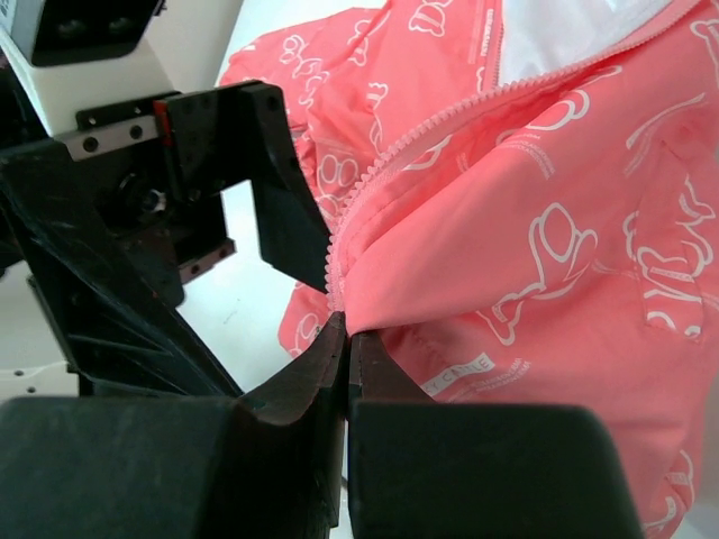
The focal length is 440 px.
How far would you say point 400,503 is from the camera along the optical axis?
1.15 inches

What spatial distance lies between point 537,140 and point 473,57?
21.6 cm

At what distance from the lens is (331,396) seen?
0.081 meters

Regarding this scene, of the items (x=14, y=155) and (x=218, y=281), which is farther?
(x=218, y=281)

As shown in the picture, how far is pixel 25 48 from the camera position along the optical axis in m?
0.157

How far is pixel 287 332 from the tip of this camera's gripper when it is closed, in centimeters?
29.5

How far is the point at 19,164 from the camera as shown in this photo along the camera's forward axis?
142 mm

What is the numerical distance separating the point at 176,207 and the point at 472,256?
15.6cm

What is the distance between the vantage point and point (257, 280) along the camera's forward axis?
0.526 m

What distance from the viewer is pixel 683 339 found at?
185 millimetres

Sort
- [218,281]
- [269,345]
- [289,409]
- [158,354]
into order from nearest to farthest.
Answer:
[289,409] < [158,354] < [269,345] < [218,281]

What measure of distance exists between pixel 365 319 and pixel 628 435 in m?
0.127

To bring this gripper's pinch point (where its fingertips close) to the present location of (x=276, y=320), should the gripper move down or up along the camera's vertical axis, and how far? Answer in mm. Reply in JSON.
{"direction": "down", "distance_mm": 41}

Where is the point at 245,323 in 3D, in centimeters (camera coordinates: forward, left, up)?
(52.6, 14.8, -6.9)

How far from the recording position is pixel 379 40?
0.420 metres

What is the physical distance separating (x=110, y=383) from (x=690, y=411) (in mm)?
242

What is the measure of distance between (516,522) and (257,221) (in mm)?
240

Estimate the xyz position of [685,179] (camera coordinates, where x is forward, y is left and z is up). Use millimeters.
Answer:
(204, -148, 41)

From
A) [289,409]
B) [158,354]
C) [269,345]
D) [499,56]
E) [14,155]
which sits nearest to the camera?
[289,409]

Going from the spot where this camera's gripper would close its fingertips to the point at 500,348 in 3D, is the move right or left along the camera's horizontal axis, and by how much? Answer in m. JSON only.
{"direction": "right", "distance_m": 0.053}

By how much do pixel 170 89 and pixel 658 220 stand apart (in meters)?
0.235

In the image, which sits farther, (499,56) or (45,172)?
(499,56)

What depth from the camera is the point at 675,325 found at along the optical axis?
0.615 feet

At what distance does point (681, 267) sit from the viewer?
0.199 metres

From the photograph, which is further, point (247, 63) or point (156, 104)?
point (247, 63)

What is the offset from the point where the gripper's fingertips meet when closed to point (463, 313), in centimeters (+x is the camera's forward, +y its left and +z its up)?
(0.2, -3.8, 0.3)

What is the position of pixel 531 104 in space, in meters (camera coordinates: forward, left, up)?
(0.166, -0.062, 0.061)
